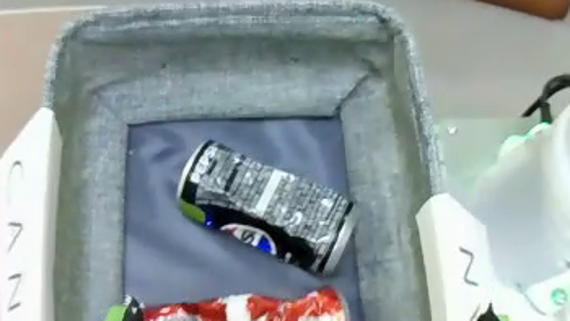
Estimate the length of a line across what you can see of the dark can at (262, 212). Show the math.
Physical span ≈ 5.1 cm
Endpoints: (250, 244), (279, 170)
Span in the image = sqrt((279 - 250)^2 + (244 - 170)^2) = 79 px
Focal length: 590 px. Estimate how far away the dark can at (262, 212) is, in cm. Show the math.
Depth = focal length * physical span / span in the image = 590 * 5.1 / 79 = 38.1 cm
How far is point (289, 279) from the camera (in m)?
0.37
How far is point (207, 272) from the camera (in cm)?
37.7
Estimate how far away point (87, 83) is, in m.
0.38
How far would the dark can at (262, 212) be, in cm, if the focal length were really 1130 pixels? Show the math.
Depth = focal length * physical span / span in the image = 1130 * 5.1 / 79 = 72.9 cm
